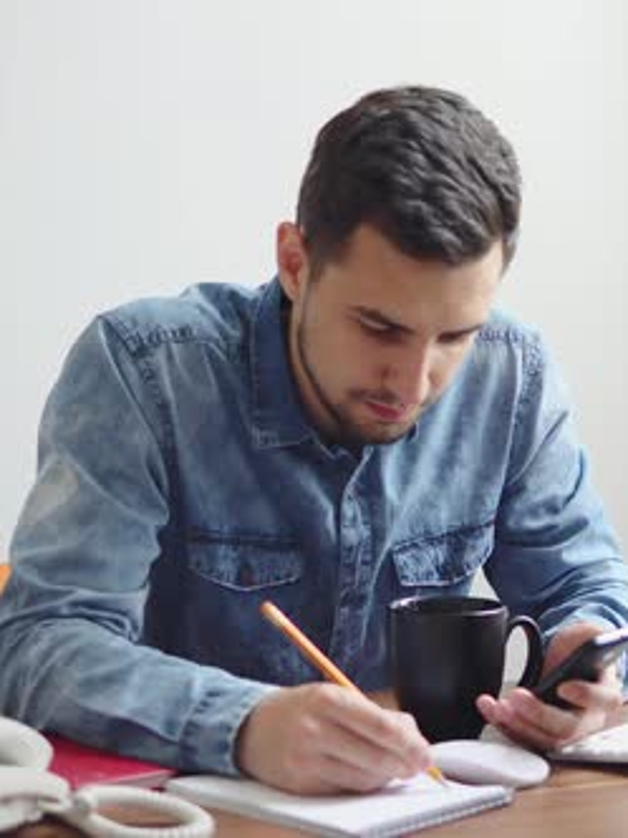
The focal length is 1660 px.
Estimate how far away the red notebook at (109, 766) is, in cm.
126.3
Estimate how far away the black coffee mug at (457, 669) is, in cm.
136.2
